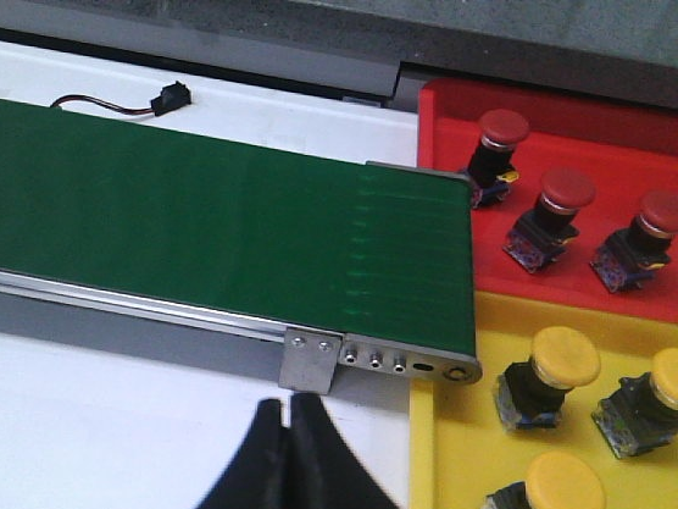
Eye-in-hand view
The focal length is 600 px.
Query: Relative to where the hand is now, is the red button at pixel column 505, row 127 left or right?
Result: right
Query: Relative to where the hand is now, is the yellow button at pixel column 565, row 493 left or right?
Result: right
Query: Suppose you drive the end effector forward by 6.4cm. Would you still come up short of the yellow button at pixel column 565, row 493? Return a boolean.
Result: true
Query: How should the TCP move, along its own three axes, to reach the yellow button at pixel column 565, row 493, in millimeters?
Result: You'd move 130mm right, 126mm down and 137mm forward.
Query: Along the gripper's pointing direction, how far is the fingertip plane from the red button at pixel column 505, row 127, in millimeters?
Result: About 376mm along the axis.
